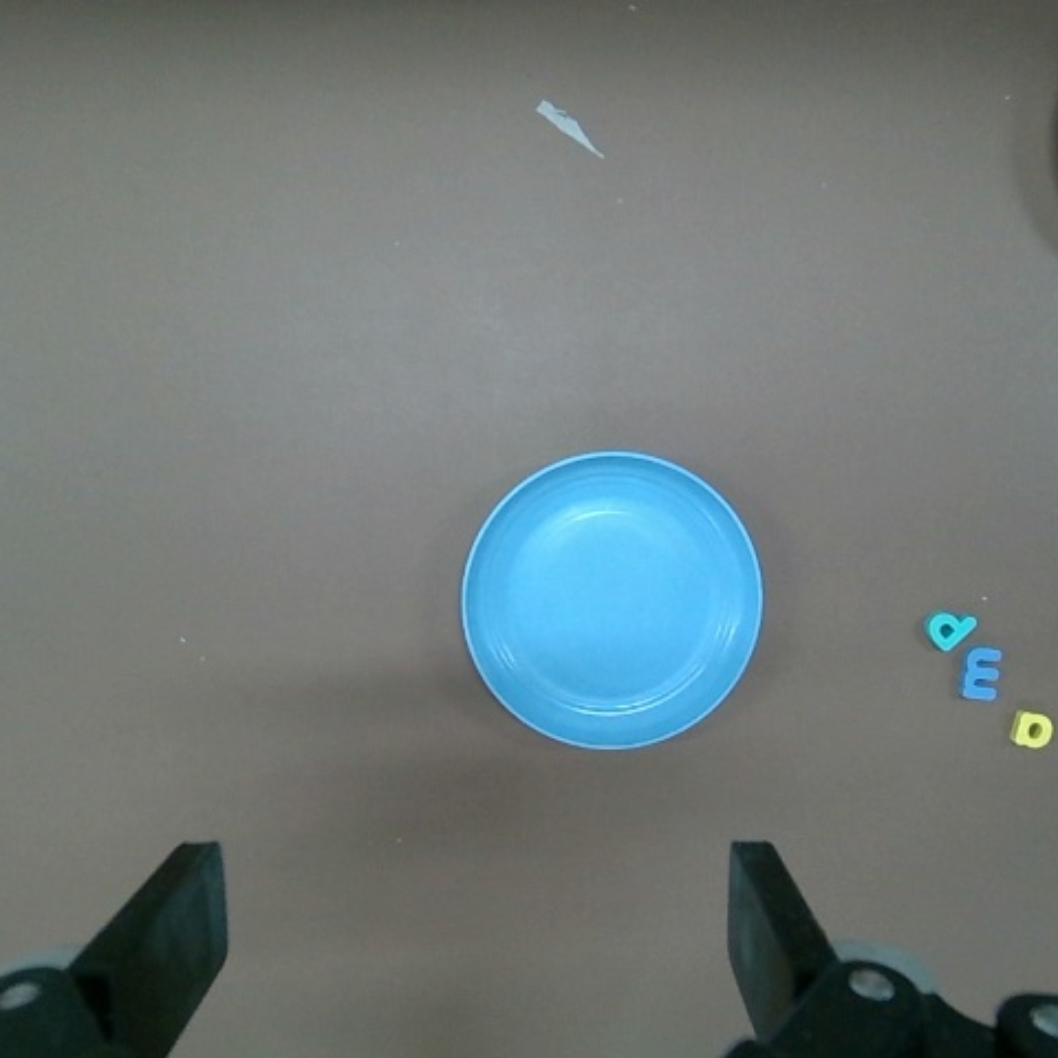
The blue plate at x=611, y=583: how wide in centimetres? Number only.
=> 19.6
